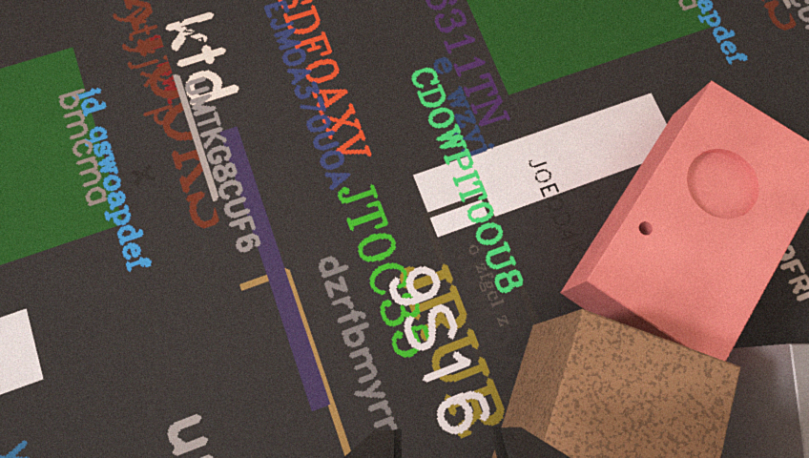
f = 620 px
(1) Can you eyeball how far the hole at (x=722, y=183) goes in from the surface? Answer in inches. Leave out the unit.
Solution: 0.2
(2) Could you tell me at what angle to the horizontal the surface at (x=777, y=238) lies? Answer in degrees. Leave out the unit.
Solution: 0
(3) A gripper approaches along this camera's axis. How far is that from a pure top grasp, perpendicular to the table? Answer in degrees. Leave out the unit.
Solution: 14
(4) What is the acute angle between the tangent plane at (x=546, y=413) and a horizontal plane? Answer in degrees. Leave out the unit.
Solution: 90
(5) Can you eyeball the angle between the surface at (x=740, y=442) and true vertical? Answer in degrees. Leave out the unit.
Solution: 0
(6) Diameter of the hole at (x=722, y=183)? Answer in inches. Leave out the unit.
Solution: 1.2
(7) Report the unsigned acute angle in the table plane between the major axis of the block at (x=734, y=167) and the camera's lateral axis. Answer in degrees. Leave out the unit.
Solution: 55
